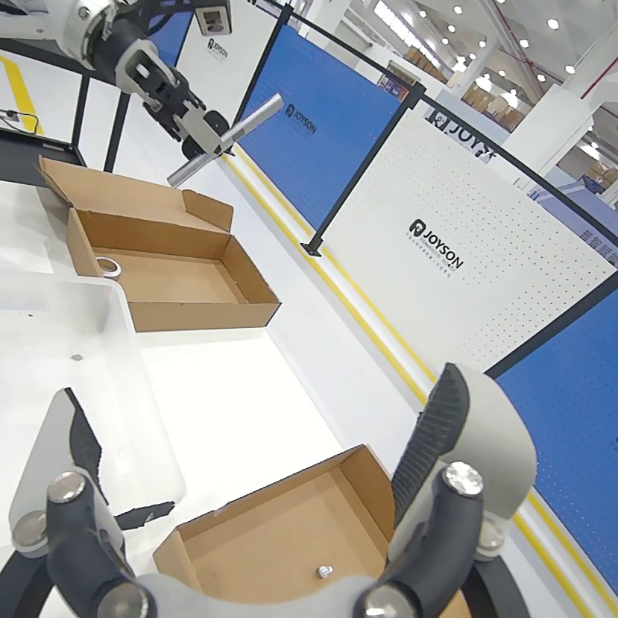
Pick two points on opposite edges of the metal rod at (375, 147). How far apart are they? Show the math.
Real span ≈ 114.4 cm
Edge pixels: (308, 253), (418, 83)
Span in the image = sqrt((418 - 308)^2 + (253 - 83)^2) = 202 px
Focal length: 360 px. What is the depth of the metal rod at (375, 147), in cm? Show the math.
Distance = focal length * real span / span in the image = 360 * 114.4 / 202 = 203.9 cm
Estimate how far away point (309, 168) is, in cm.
235.4
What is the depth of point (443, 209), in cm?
188.1
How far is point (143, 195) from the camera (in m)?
0.79
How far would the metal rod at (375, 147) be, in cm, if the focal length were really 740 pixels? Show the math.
Distance = focal length * real span / span in the image = 740 * 114.4 / 202 = 419.1 cm
